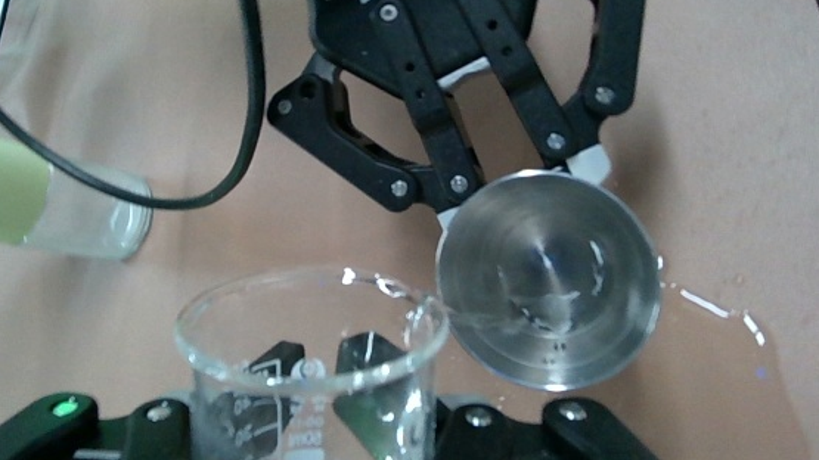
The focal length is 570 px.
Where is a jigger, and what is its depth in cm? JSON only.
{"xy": [551, 295], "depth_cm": 13.5}
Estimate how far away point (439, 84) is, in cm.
17.4
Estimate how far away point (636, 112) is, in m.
0.256
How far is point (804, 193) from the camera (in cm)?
21.1
